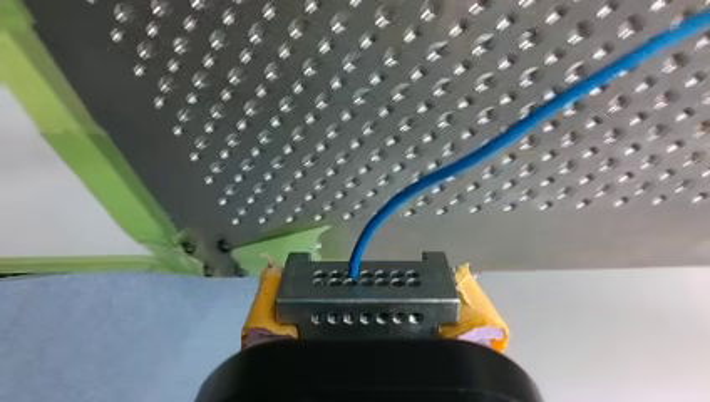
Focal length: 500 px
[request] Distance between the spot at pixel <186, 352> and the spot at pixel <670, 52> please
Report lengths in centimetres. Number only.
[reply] 47.0
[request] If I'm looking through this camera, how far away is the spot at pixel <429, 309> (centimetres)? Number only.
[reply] 10.7
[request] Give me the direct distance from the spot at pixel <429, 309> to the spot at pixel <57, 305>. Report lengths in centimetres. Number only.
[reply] 47.3
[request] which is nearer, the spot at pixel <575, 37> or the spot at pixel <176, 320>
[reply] spot at pixel <575, 37>
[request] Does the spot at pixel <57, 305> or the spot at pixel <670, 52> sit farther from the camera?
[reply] spot at pixel <57, 305>
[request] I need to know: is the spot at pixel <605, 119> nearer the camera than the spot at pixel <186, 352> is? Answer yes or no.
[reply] yes
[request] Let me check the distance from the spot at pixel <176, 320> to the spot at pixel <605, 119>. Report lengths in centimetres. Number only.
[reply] 40.2
